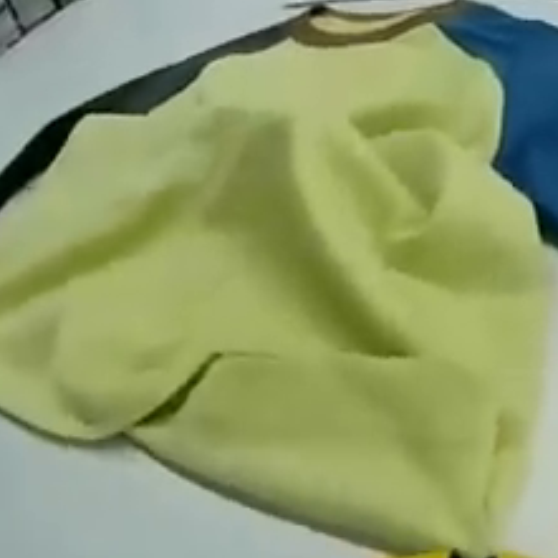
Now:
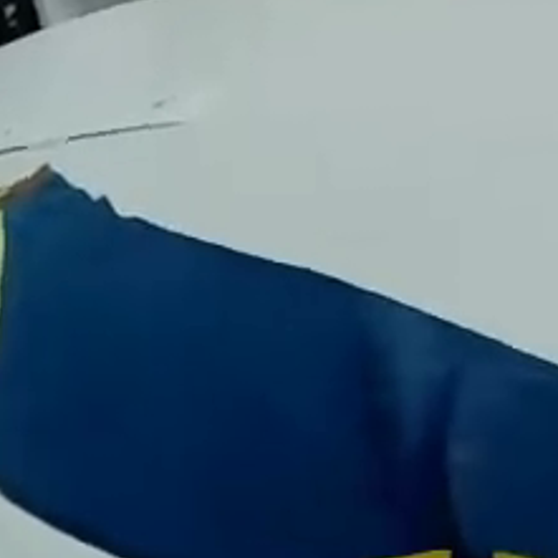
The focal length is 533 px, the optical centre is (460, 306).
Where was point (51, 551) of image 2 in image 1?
out of view
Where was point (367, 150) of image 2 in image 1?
out of view
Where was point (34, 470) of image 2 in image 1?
out of view
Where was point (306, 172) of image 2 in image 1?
out of view
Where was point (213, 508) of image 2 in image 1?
out of view
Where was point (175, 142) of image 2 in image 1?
out of view
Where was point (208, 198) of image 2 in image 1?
out of view
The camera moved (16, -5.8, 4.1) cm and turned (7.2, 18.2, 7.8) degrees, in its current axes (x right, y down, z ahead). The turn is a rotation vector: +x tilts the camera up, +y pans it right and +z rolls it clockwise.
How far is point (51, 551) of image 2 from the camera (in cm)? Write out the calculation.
Match in image 1: out of view, so can't triangulate
Depth by eye ~ 11.8 cm
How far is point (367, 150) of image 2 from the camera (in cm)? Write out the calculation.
Match in image 1: out of view, so can't triangulate
Depth by eye ~ 27.6 cm
